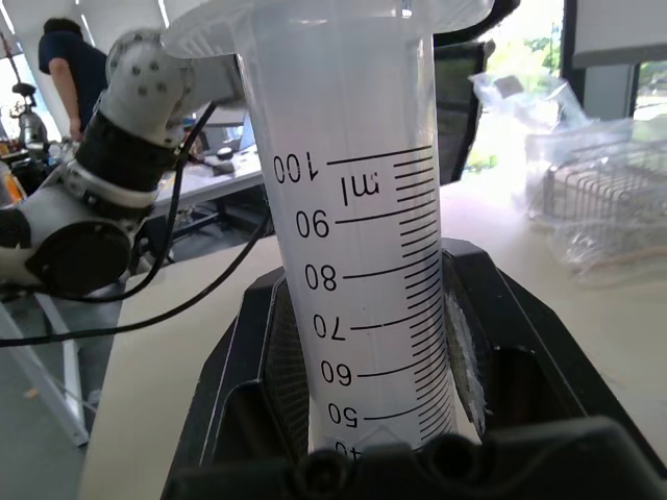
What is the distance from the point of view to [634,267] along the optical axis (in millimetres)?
408

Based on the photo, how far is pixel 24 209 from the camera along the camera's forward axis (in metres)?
0.262

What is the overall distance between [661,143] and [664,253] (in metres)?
0.130

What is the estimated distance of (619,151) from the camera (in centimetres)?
46.7

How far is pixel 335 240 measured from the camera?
0.227ft

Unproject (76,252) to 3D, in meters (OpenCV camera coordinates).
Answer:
(-0.167, 0.002, 0.270)

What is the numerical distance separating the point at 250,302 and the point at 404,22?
2.15 inches

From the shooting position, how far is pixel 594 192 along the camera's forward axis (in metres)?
0.444

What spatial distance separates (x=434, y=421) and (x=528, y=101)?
59.5 cm

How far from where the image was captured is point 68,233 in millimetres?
262

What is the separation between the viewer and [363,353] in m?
0.075

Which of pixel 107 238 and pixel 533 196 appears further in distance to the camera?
pixel 533 196

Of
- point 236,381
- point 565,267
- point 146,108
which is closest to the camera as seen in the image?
point 236,381

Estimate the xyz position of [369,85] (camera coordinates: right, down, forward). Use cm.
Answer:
(0.6, -2.6, 6.4)

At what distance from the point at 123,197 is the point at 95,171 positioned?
0.024 metres

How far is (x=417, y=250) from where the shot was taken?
7.2 centimetres

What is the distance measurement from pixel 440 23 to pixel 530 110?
1.895 ft

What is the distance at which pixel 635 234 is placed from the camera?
1.342 ft

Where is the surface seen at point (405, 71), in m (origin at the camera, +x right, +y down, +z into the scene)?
(0.013, -0.029, 0.066)

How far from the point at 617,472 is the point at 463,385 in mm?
28

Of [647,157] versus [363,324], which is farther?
[647,157]

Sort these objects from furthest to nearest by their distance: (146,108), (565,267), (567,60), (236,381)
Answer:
(567,60) > (565,267) > (146,108) > (236,381)

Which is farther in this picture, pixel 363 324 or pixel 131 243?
pixel 131 243
